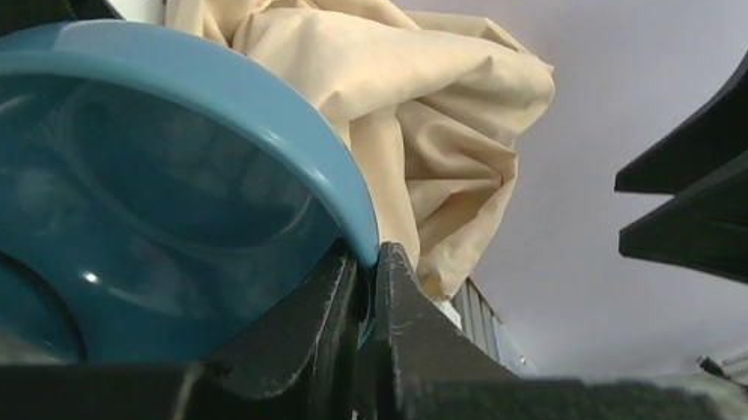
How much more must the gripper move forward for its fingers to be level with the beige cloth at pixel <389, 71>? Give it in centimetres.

14.8 centimetres

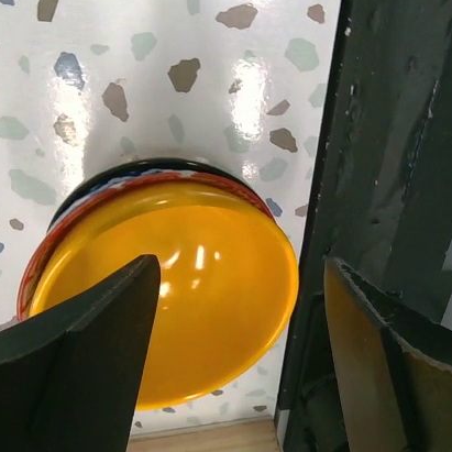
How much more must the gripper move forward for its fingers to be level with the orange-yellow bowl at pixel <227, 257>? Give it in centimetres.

4.6 centimetres

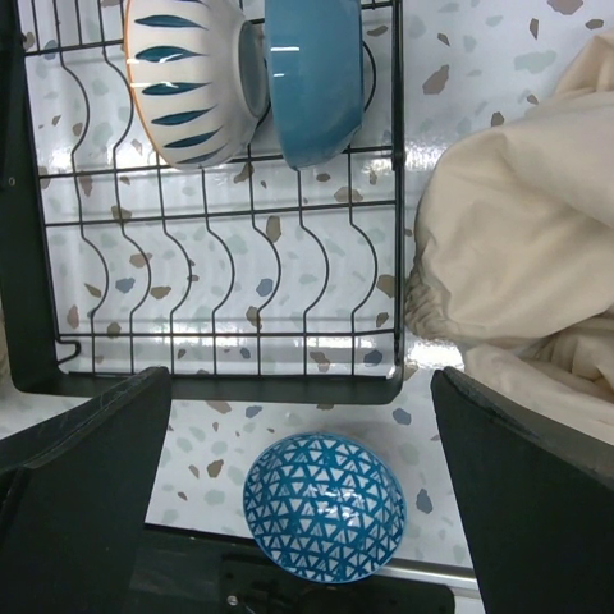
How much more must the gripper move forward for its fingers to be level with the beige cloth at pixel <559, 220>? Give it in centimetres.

14.2 centimetres

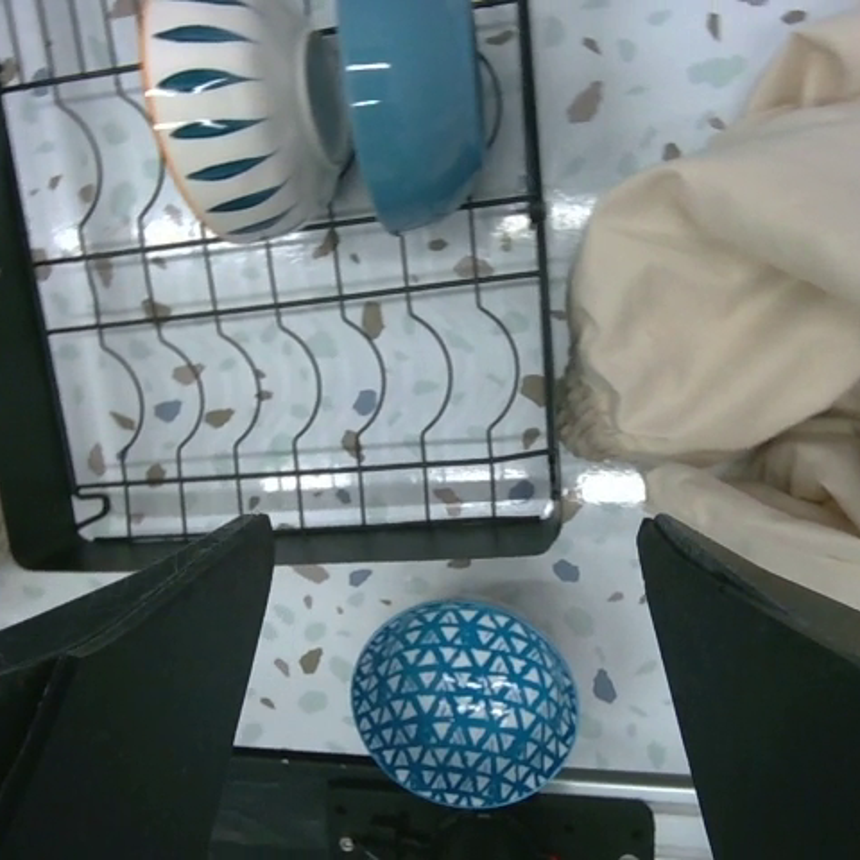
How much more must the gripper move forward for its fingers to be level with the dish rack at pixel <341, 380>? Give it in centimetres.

19.6 centimetres

